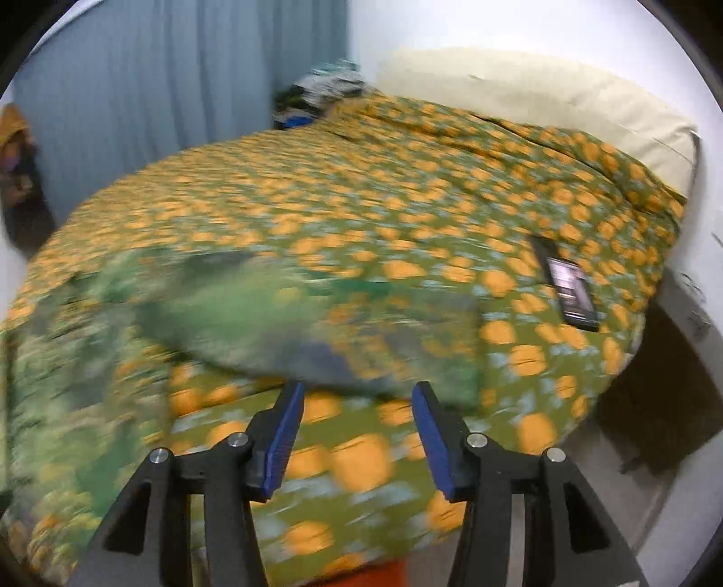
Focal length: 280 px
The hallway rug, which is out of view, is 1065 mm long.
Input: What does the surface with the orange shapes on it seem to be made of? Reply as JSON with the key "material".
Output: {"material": "fabric"}
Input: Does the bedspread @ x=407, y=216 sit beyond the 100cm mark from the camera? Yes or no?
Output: No
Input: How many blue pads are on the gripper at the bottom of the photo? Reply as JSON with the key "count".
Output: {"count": 2}
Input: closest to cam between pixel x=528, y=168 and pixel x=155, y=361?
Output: Pixel x=155, y=361
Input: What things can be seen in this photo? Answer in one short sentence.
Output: There is a bed with a patterned cover, a crumpled green cloth, a dark phone-like device, a blue-grey curtain and a pile of clothes.
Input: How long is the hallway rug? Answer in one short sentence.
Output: The hallway rug is 1065 mm long.
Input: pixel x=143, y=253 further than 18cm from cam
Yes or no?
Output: Yes
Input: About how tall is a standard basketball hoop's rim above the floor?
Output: About 3.05 metres (10 feet)
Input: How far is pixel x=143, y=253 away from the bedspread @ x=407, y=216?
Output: 49.9cm
